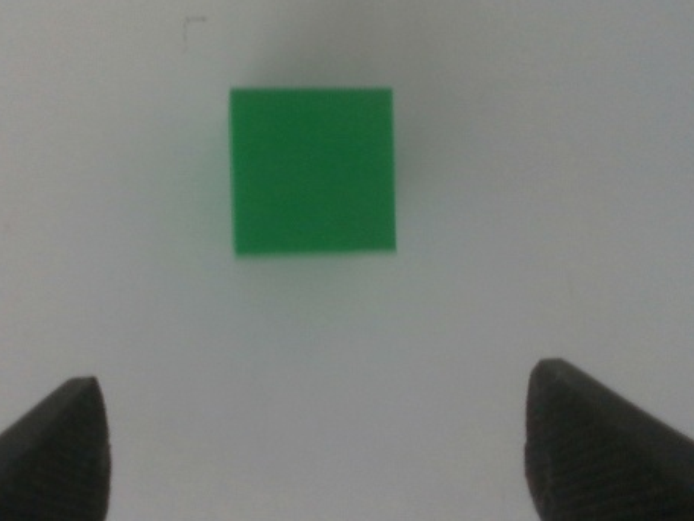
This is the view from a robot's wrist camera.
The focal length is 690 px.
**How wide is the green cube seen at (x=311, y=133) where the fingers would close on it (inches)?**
1.9 in

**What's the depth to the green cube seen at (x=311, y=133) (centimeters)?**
20.1 cm

